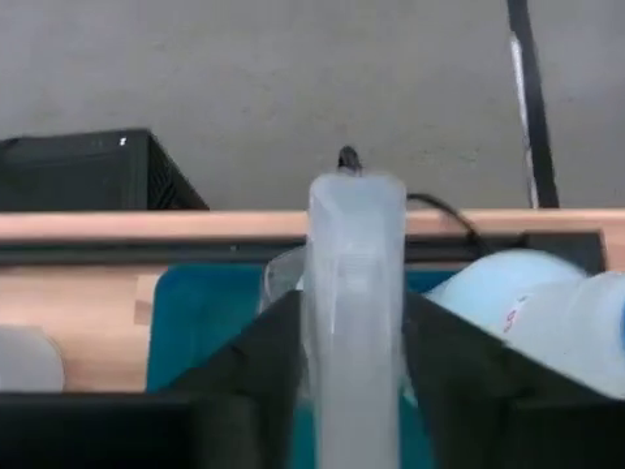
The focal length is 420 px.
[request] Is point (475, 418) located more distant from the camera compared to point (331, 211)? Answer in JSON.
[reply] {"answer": false}
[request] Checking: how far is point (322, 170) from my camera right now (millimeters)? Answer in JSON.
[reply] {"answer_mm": 1282}
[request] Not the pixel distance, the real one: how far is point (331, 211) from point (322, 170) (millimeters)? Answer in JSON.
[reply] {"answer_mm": 1201}
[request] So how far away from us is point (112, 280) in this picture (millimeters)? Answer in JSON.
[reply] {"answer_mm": 352}
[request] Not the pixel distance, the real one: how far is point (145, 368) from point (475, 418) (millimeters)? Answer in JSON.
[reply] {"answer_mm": 318}
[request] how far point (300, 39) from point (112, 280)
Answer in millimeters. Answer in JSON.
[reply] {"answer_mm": 1273}
